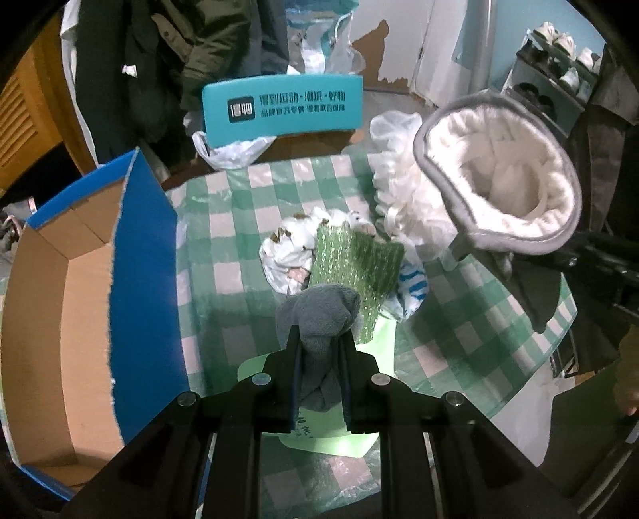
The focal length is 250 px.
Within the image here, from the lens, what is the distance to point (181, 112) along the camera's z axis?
411mm

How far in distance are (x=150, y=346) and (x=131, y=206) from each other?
0.353 ft

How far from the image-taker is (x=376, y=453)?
0.541 feet

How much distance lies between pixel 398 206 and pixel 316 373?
0.207 m

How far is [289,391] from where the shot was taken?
2.91 inches

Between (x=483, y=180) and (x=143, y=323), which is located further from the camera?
(x=143, y=323)

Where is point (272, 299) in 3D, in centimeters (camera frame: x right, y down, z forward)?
(-4.5, 3.0, 23.3)

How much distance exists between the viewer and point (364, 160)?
1.096ft

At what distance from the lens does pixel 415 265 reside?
0.759 feet

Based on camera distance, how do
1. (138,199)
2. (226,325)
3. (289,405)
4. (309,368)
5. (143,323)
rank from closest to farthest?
(289,405), (309,368), (143,323), (138,199), (226,325)

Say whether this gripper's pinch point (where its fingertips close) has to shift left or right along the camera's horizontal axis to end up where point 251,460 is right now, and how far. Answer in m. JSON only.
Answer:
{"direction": "left", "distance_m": 0.016}

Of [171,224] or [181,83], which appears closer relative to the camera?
[171,224]

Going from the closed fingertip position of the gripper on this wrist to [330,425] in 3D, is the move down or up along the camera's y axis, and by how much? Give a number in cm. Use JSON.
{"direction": "down", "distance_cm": 9.2}

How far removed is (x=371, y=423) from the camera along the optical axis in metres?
0.063

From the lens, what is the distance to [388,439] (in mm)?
52

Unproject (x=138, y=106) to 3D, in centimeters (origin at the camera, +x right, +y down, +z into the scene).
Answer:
(-37.9, -34.2, 32.4)

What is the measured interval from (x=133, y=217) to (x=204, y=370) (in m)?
0.142

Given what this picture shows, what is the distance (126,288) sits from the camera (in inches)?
4.85

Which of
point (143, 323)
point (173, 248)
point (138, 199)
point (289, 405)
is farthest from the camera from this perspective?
point (173, 248)

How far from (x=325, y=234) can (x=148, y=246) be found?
0.155 meters

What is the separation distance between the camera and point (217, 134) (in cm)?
39.4

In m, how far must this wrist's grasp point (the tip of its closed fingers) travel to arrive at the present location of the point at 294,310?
0.025

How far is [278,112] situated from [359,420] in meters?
0.503

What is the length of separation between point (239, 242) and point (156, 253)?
93 millimetres

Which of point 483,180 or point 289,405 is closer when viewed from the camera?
point 289,405

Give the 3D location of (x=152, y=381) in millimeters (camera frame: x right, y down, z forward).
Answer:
(-110, 75, 122)

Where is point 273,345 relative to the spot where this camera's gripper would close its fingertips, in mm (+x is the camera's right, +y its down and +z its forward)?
(-40, 34, 81)
